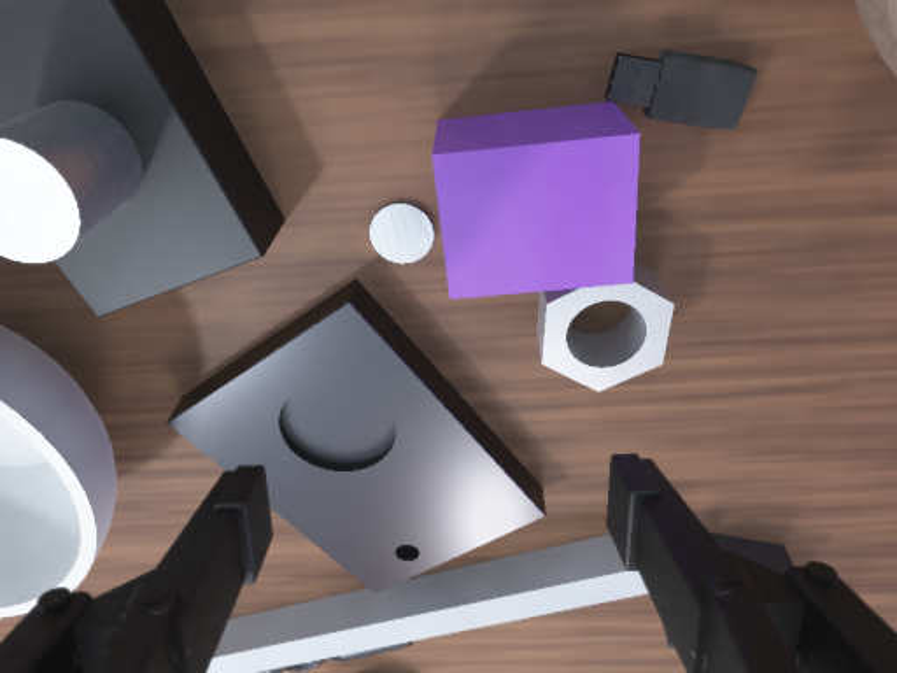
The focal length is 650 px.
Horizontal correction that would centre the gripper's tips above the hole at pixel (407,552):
0.111 m
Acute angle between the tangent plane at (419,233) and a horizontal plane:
0°
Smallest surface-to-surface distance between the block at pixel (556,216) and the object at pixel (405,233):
0.005 m
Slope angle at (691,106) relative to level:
0°
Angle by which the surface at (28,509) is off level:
44°
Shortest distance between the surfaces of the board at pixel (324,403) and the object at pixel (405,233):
0.013 m
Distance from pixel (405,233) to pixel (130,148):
0.080 m
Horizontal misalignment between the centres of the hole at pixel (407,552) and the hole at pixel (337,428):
0.070 m
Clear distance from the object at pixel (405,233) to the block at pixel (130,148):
0.027 m
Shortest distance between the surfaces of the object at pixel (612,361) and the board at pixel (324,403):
0.038 m
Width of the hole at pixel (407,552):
0.010 m
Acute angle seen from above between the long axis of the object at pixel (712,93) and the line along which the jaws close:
9°
